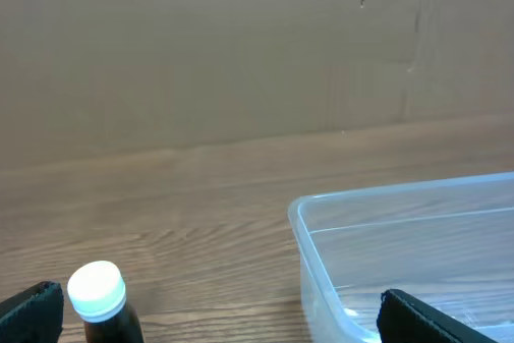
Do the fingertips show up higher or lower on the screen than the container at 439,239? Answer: Lower
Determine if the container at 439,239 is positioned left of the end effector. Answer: No
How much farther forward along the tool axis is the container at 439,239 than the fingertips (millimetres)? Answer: Around 162 mm
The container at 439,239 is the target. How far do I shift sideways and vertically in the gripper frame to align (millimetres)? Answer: Right by 189 mm / down by 95 mm
